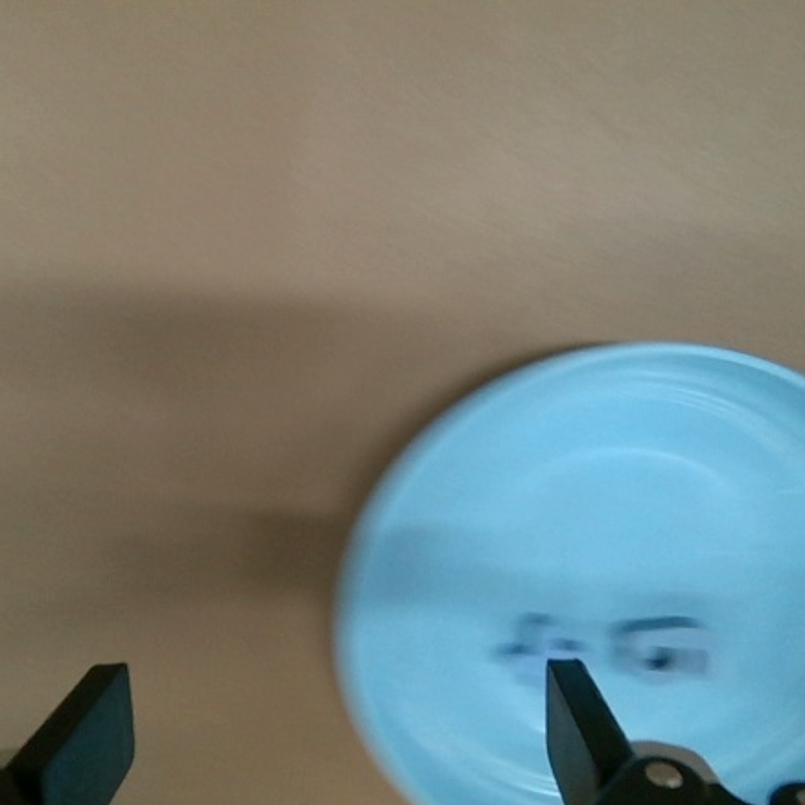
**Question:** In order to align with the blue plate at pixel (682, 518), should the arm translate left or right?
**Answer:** Going by the photo, right.

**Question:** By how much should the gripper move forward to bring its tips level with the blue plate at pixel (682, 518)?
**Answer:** The blue plate at pixel (682, 518): 3.4 inches.

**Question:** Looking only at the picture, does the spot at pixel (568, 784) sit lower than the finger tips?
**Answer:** Yes.

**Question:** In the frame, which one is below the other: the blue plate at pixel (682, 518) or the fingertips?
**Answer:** In the frame, the fingertips are below the blue plate at pixel (682, 518).

